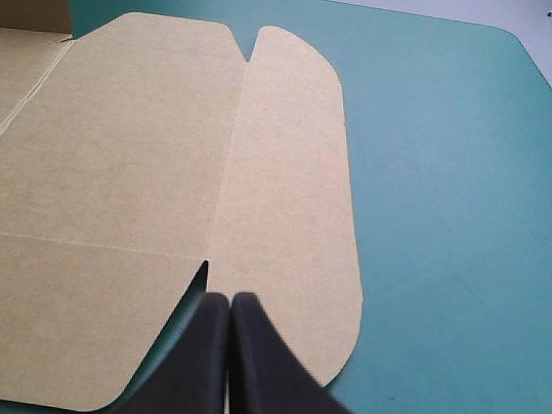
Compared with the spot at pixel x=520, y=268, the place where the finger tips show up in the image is lower.
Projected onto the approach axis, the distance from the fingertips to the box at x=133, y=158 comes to 0.283 m.
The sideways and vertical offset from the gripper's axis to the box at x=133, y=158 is 0.074 m left and 0.041 m down.
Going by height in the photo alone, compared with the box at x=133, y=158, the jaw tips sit lower.
